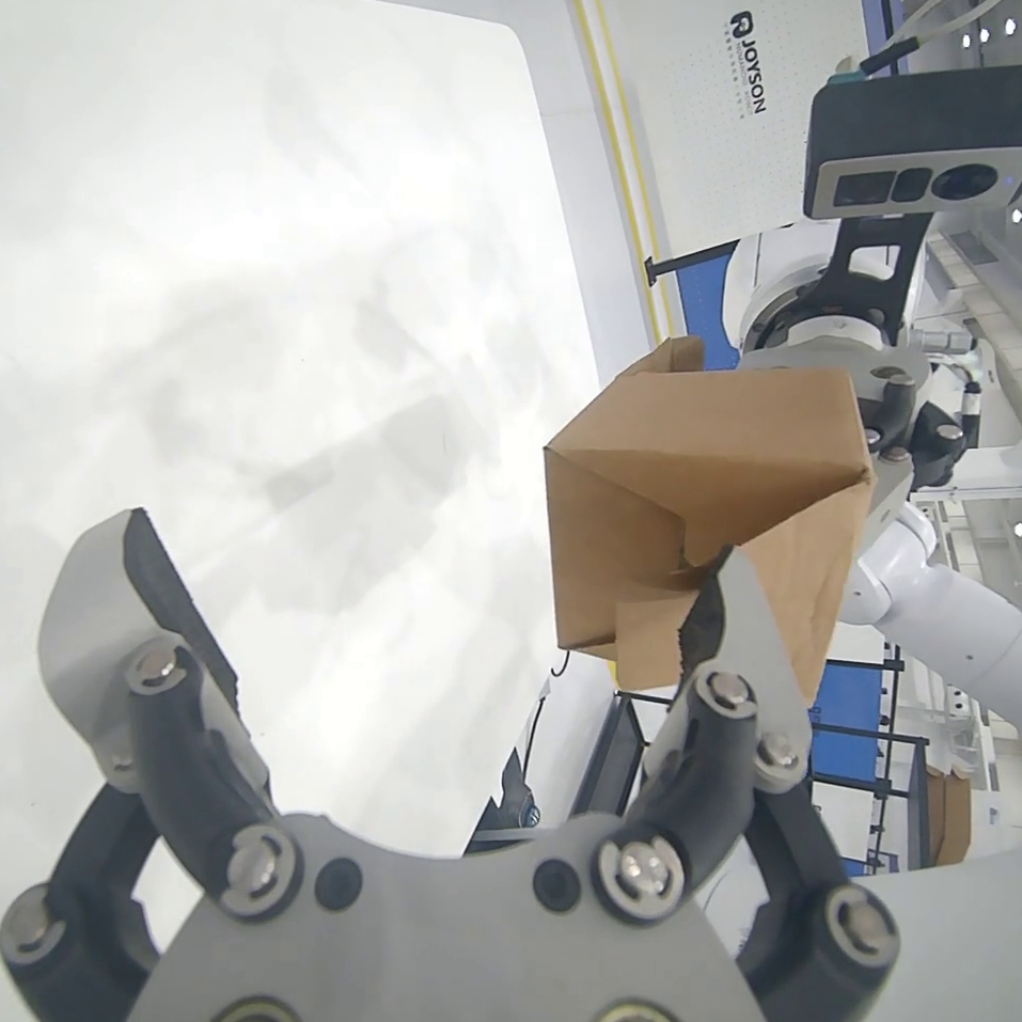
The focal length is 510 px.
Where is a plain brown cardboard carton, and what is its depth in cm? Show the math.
Position in the image: (681, 462)
Edge pixels: (548, 506), (863, 525)
Span in pixels = √((863 - 548)² + (525 - 506)²) = 316 px
Real span ≈ 8.2 cm
Distance = focal length × real span / span in pixels = 510 × 8.2 / 316 = 13.2 cm
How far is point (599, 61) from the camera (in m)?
2.273
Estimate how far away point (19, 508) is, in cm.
18.6
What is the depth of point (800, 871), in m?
0.069
